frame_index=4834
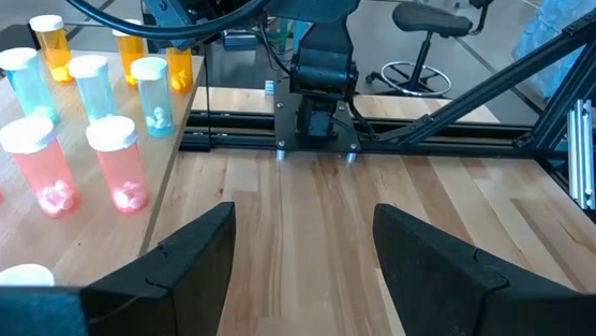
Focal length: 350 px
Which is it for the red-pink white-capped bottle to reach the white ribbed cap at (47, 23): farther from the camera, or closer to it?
Farther

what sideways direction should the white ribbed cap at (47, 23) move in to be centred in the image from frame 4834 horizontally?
Right

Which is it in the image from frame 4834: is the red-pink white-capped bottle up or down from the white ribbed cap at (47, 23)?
Down

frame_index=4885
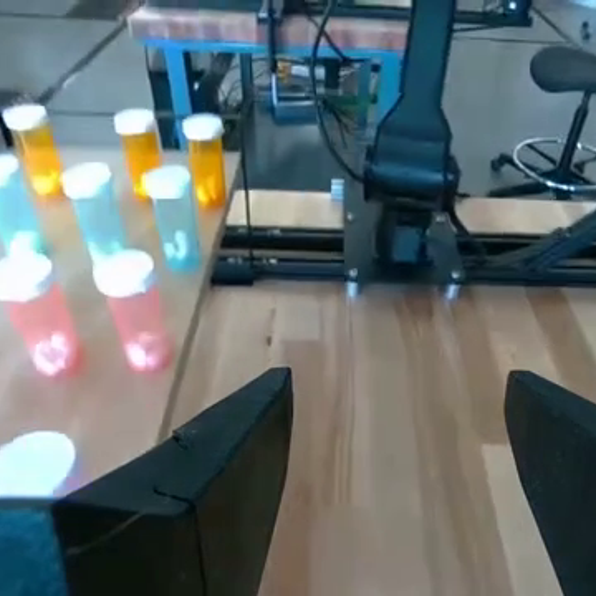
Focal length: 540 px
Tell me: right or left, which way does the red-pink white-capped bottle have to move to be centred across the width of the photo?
Right

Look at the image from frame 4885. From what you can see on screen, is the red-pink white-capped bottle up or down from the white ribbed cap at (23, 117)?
Down

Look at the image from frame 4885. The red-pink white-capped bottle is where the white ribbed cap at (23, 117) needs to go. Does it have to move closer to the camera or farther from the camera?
Closer

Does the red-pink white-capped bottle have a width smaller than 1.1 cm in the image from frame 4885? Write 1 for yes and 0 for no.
0

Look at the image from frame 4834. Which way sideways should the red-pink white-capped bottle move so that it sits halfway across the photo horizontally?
Right

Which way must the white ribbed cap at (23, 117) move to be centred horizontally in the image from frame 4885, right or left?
Right

